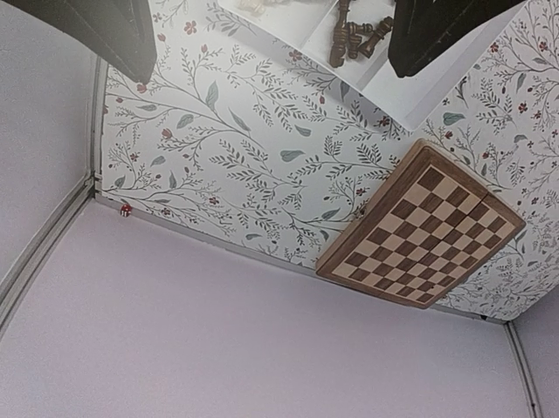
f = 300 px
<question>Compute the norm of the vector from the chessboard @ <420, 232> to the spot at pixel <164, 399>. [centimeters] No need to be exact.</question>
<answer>45 cm</answer>
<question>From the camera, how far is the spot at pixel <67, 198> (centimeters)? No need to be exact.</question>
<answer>44 cm</answer>
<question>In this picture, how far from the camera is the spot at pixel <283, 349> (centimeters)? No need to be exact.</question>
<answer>45 cm</answer>
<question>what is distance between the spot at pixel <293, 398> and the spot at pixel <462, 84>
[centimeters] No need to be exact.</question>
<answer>50 cm</answer>
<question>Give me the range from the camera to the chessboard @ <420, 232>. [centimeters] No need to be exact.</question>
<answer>43 cm</answer>
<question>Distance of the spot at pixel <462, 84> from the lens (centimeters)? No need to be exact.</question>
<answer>30 cm</answer>
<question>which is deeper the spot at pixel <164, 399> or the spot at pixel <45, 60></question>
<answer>The spot at pixel <164, 399></answer>
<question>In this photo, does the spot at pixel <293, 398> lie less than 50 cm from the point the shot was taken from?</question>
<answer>Yes</answer>
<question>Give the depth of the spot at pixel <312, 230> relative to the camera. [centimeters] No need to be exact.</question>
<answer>48 cm</answer>
